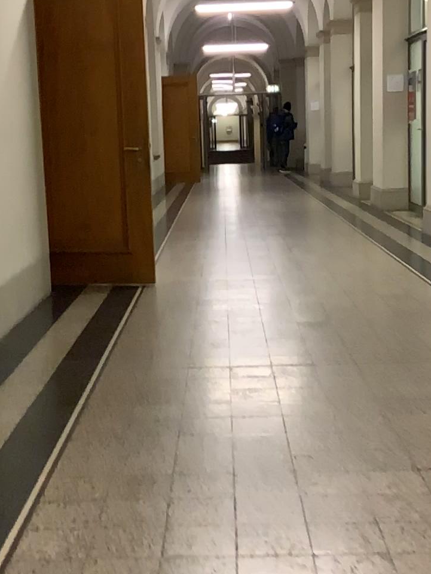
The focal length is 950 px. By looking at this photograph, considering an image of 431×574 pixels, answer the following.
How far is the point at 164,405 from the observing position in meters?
3.87

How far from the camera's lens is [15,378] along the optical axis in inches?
171

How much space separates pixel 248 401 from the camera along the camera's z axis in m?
3.91

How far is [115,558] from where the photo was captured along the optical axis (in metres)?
2.55

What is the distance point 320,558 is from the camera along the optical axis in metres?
2.51

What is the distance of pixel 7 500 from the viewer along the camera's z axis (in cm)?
294

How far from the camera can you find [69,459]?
10.8ft

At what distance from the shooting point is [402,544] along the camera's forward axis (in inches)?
101

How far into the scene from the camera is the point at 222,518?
2785 millimetres
